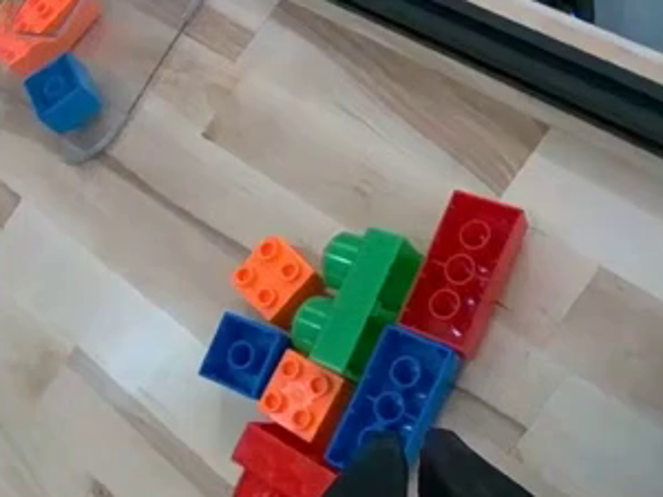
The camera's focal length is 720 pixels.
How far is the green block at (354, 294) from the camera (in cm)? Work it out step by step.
Physical size ≈ 6.2 cm
Edge pixels: (320, 363), (385, 233)
Apparent size = √((385 − 320)² + (363 − 233)²) = 145 px
Distance from the camera = focal length × physical size ÷ apparent size = 720 × 6.2 ÷ 145 = 30.8 cm
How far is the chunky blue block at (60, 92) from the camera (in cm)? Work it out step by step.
Physical size ≈ 3.9 cm
Edge pixels: (46, 66), (80, 126)
Apparent size = √((80 − 46)² + (126 − 66)²) = 69 px
Distance from the camera = focal length × physical size ÷ apparent size = 720 × 3.9 ÷ 69 = 40.7 cm
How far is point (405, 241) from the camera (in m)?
0.303
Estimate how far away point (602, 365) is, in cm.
29.5
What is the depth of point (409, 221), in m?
0.338
